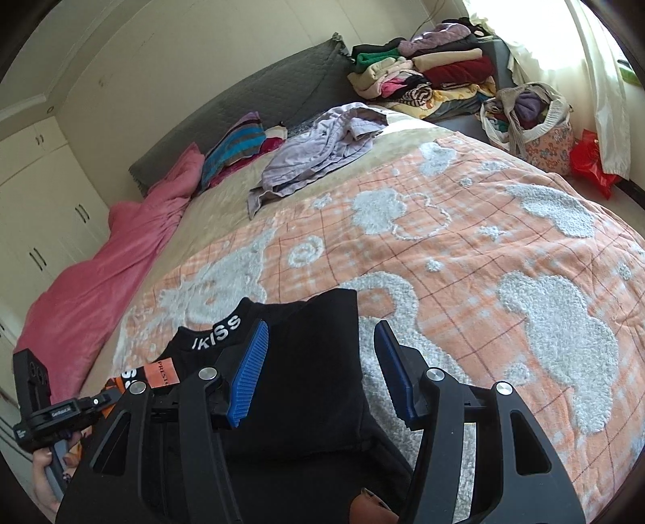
(1) Is pixel (489,107) or the orange-and-white bedspread at (463,250) the nearer one?
Solution: The orange-and-white bedspread at (463,250)
(2) Estimate the distance from the camera to pixel (463,217). Measure in metres.
Solution: About 0.281 metres
(3) Determine whether pixel (513,204) or pixel (308,263) is closer to the camera.
Solution: Pixel (513,204)
(4) Estimate the depth separation of pixel (403,432) relative to pixel (413,365). Measure in metres.
Solution: About 0.062 metres
(5) Please give distance of pixel (403,432) from the orange-and-white bedspread at (463,250). Measure in metres.
Solution: About 0.198 metres
(6) distance camera pixel (336,75)
Measure in metres.
Solution: About 1.439 metres
(7) For the log: distance between pixel (336,75) and pixel (513,204), in metres?
Solution: About 1.780 metres
